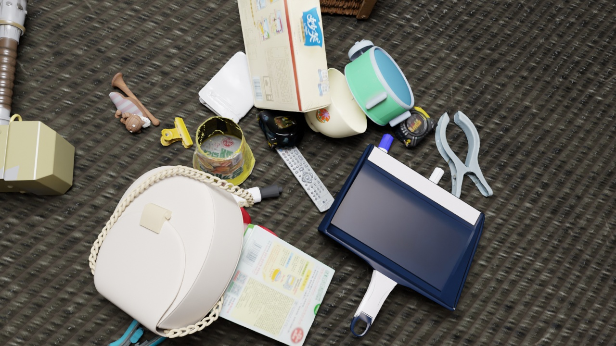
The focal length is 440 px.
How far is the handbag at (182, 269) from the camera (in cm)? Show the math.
Opposite edges: (208, 173), (152, 332)
Physical size ≈ 23.4 cm
Size in pixels = √((208 - 152)² + (332 - 173)²) = 169 px
Depth = focal length × physical size / size in pixels = 440 × 23.4 / 169 = 60.9 cm
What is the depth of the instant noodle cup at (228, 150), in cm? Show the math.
Opposite edges: (227, 118), (228, 181)
Physical size ≈ 9.9 cm
Size in pixels = √((228 - 227)² + (181 - 118)²) = 63 px
Depth = focal length × physical size / size in pixels = 440 × 9.9 / 63 = 69.1 cm
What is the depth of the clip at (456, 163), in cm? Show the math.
Opposite edges: (462, 112), (483, 195)
Physical size ≈ 15.3 cm
Size in pixels = √((483 - 462)² + (195 - 112)²) = 86 px
Depth = focal length × physical size / size in pixels = 440 × 15.3 / 86 = 78.3 cm
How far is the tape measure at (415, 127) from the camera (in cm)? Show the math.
Opposite edges: (427, 113), (400, 141)
Physical size ≈ 6.9 cm
Size in pixels = √((427 - 400)² + (141 - 113)²) = 39 px
Depth = focal length × physical size / size in pixels = 440 × 6.9 / 39 = 77.8 cm
